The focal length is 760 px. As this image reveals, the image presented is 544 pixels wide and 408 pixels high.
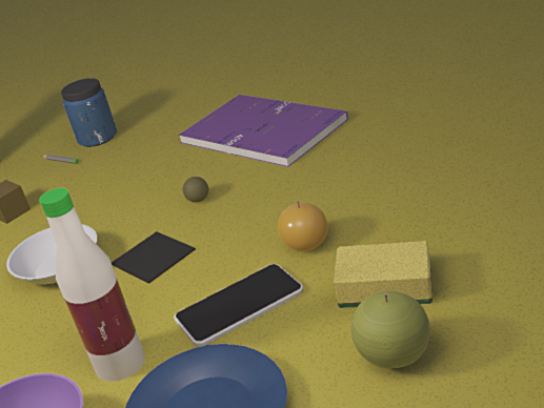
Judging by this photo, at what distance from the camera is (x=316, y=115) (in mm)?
1293

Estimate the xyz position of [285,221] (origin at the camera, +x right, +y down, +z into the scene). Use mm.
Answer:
(17, 22, 965)

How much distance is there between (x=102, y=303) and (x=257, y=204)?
372 millimetres

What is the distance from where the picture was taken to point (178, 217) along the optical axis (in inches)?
44.30

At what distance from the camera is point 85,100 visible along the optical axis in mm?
1351

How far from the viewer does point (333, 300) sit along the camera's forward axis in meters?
0.90

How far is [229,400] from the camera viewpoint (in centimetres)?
78.4

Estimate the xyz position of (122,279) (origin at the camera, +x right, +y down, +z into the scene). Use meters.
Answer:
(-0.202, 0.102, 1.014)

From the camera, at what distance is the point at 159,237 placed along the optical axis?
108.1 centimetres

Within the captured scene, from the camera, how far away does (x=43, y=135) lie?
1495 mm

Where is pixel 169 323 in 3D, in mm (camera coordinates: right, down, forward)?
(-124, 146, 916)

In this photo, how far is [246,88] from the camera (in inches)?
58.76

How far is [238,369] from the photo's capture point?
0.81 meters
